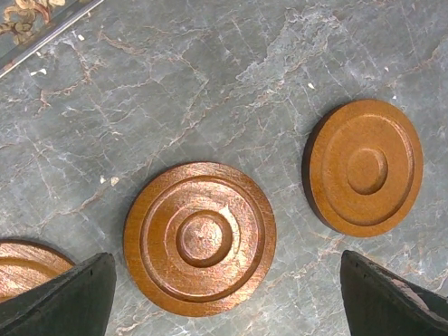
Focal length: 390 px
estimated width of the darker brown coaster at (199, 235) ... 11 centimetres.
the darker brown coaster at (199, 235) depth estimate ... 28 centimetres.
